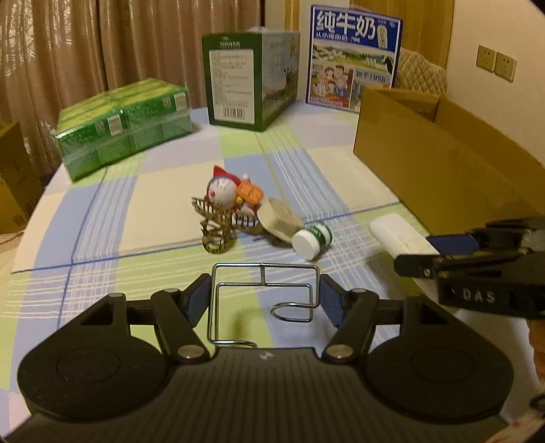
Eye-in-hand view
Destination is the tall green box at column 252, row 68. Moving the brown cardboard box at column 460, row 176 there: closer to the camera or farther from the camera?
farther
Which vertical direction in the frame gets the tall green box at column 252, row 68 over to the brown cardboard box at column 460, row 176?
down
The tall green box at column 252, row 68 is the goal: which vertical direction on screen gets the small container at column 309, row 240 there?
up
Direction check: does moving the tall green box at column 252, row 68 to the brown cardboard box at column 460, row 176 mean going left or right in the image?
right
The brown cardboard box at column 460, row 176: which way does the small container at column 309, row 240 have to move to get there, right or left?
right
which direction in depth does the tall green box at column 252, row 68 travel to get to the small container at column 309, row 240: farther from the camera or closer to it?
closer
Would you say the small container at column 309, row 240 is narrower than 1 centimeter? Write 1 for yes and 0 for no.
0
